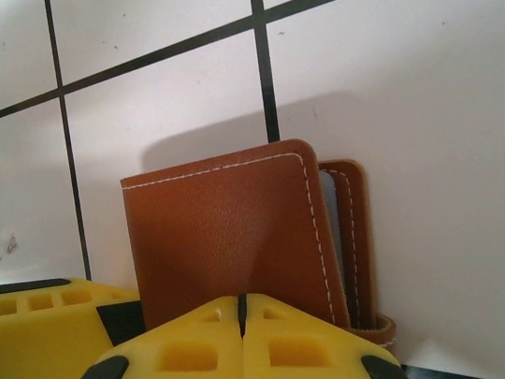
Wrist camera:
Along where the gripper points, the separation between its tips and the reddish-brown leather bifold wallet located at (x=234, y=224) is 1.4 cm.
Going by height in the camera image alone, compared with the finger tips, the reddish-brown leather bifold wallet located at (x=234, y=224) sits higher.
